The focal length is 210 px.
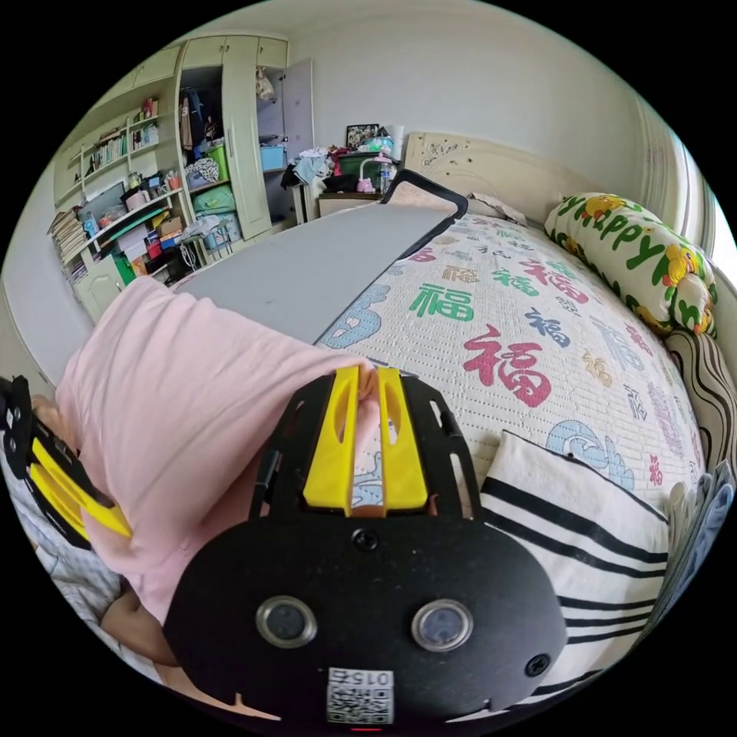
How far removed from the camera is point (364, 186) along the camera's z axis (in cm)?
134.7

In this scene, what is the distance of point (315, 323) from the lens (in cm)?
24.6

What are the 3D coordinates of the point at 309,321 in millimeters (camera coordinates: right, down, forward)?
(-72, -60, 248)

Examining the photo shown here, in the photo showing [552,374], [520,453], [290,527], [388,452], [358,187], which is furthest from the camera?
[358,187]

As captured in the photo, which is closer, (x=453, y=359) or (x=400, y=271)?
(x=453, y=359)

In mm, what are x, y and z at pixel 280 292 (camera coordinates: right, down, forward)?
(-130, -114, 286)

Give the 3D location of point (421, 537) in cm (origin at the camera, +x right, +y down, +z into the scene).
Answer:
(1.3, 4.1, 4.4)

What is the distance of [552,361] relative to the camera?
22.8cm

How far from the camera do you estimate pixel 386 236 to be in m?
0.524

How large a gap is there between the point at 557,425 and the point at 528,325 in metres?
0.170

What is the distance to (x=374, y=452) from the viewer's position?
6.66 inches

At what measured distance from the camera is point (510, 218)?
40.01 inches

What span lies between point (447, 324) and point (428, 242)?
1.310 ft

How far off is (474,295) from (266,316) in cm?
32.5

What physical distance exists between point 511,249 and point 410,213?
0.519 metres

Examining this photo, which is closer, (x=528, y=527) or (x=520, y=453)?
(x=528, y=527)

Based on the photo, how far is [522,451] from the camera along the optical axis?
14.2 centimetres

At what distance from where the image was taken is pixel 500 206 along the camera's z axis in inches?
39.40

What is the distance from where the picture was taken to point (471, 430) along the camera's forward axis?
17.7 centimetres

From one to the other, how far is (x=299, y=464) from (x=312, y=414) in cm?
2.4

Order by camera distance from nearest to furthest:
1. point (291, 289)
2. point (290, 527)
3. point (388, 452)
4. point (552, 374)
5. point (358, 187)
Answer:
point (290, 527) → point (388, 452) → point (552, 374) → point (291, 289) → point (358, 187)

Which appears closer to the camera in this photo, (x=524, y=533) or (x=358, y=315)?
(x=524, y=533)

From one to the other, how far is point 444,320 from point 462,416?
14.8cm
